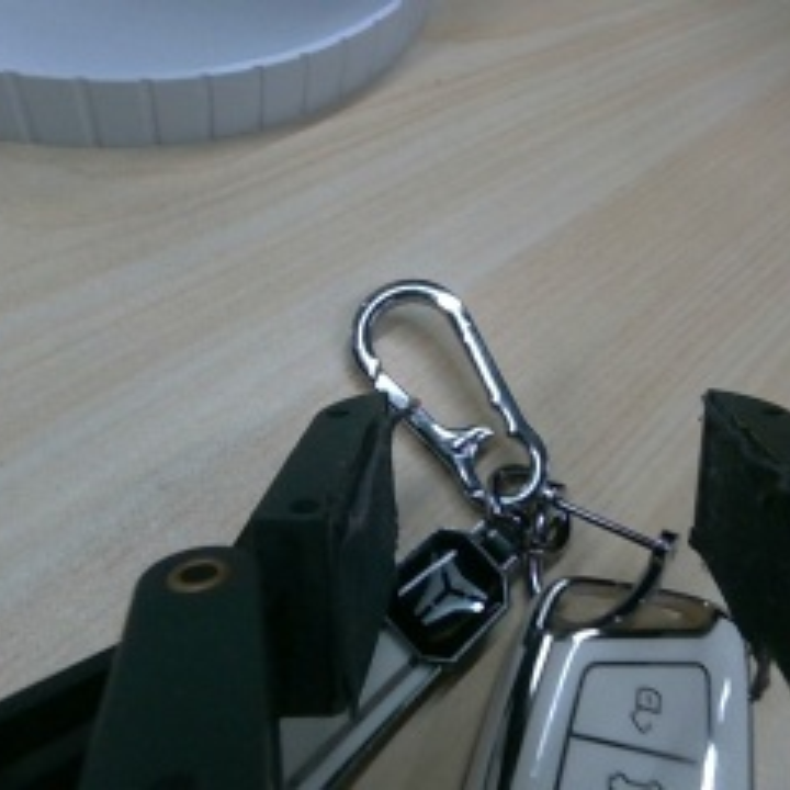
If the camera rolled a full turn around its lens axis, which side of the image would the fob located at (620, 715) be on, left or right?

right

To approach the silver carabiner located at (452, 442) from the side facing the fob located at (620, 715), do I come in from the right or left, in the camera view?

right

With image rows numbered from the top starting at zero, is the row number of the fob located at (620, 715) larger than that of the silver carabiner located at (452, 442)?

yes

If rows were numbered upward starting from the bottom edge, which of the fob located at (620, 715) or the silver carabiner located at (452, 442) would be in a lower-numbered row?

the fob

